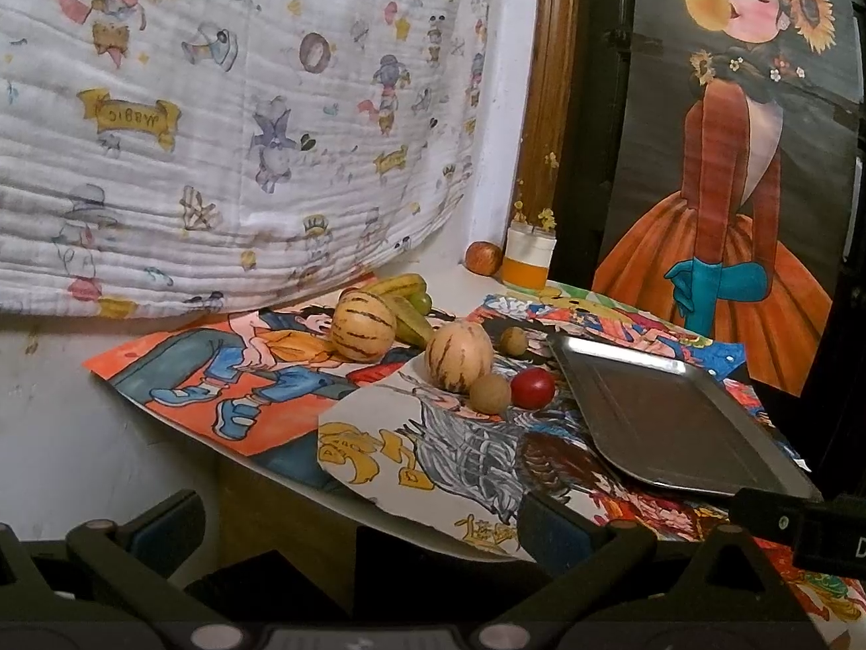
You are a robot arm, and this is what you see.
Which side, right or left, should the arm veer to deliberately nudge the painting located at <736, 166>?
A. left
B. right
B.
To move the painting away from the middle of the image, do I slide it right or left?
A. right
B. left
A.
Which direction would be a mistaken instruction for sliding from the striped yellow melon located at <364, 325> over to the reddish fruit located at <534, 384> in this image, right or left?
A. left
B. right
A.
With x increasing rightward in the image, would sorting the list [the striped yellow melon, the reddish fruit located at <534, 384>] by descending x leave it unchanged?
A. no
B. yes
A.
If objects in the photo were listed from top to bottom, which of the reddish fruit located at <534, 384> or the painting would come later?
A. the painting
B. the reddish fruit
B.
